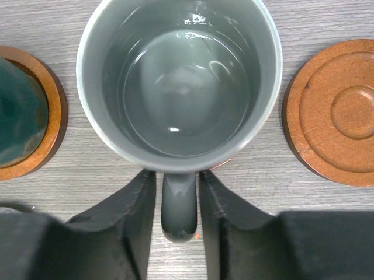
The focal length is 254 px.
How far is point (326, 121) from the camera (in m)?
0.187
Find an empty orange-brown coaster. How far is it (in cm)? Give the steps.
Location: (360, 111)
Opposite edges: (358, 40), (358, 185)
Size in pixels = 185 − 40 = 145 px
True size ≈ 10.7 cm
Depth = focal length × true size ÷ size in pixels = 254 × 10.7 ÷ 145 = 18.7 cm
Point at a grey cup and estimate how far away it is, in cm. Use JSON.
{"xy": [179, 76], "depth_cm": 15.3}
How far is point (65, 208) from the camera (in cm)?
20.9
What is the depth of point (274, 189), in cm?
19.8
